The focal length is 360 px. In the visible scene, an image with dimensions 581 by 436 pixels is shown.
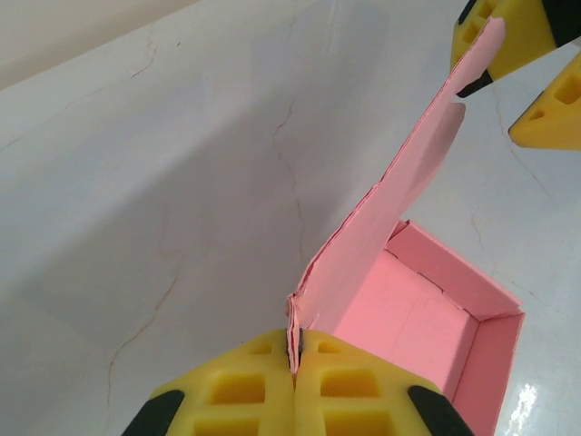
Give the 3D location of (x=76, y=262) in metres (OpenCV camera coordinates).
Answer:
(-0.165, 0.035, 0.272)

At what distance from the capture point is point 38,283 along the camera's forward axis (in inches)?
10.27

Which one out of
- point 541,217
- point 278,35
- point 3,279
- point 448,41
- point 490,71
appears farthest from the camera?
point 448,41

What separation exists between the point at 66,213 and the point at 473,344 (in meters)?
0.34

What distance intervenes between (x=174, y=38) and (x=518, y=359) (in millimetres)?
479

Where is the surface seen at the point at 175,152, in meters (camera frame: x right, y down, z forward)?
(-0.110, -0.062, 0.339)

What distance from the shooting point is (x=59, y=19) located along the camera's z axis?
1.204ft

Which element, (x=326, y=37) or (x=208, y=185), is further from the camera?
(x=326, y=37)

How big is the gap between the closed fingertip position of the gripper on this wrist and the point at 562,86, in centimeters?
15.4

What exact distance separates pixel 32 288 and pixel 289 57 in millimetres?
356

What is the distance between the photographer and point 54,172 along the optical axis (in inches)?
12.29

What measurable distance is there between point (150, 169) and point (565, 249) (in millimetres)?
391

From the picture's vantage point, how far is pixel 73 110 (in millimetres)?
352

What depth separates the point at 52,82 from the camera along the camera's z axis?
36.8cm

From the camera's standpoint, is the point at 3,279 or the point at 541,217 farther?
the point at 541,217

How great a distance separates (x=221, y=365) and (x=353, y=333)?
204mm

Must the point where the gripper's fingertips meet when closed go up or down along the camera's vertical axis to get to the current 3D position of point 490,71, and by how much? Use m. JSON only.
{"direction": "up", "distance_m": 0.118}

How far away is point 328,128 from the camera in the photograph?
37.8cm

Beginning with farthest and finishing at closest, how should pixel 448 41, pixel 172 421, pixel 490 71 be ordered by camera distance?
pixel 448 41
pixel 490 71
pixel 172 421

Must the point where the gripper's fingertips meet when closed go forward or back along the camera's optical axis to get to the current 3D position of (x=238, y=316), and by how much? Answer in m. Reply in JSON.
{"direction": "forward", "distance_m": 0.171}

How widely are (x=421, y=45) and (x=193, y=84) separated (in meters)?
0.31

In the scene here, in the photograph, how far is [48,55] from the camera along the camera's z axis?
37.7 centimetres

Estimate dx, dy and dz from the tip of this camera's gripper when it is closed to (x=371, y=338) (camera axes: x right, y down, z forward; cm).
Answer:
(5.8, 5.4, 16.7)

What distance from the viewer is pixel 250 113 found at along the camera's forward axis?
1.237 feet

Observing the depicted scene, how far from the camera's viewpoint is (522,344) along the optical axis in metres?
0.28

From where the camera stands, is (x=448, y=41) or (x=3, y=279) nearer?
(x=3, y=279)

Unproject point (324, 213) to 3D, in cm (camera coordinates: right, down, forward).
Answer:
(3.0, -0.4, 32.2)
